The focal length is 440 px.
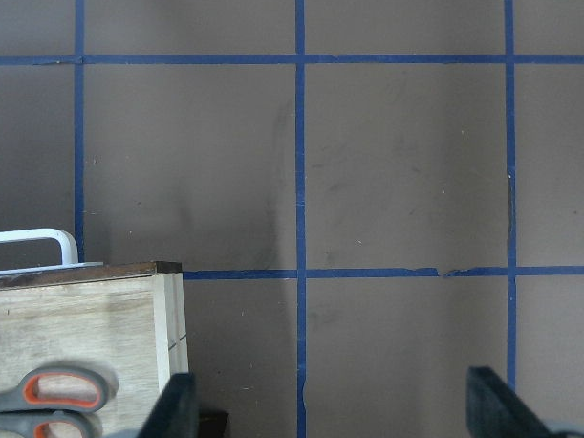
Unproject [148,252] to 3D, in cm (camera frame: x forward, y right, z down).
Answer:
(49.2, -15.9, 3.8)

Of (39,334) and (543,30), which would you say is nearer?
(39,334)

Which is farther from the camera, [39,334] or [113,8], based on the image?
[113,8]

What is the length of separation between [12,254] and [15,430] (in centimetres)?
19.9

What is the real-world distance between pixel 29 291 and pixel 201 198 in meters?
0.188

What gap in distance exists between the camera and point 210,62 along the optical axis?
48.9cm

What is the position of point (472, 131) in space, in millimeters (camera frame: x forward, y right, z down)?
(498, 203, -98)

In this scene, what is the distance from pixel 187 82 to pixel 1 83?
0.203 m

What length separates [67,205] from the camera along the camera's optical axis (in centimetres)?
48.9

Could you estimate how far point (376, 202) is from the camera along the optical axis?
497 millimetres

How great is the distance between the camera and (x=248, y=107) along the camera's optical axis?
0.491 meters

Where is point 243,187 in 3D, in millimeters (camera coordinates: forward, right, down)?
(493, -54, -34)

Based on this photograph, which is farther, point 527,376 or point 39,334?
point 527,376

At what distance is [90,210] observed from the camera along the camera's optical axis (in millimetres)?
490

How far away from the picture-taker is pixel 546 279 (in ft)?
1.648

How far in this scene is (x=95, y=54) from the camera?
0.486 m

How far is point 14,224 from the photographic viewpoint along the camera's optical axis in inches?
19.21

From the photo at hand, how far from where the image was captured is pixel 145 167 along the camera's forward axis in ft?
1.607

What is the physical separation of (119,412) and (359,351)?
0.254 metres

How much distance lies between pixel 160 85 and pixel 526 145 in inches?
16.33

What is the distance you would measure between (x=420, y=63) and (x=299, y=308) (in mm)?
305
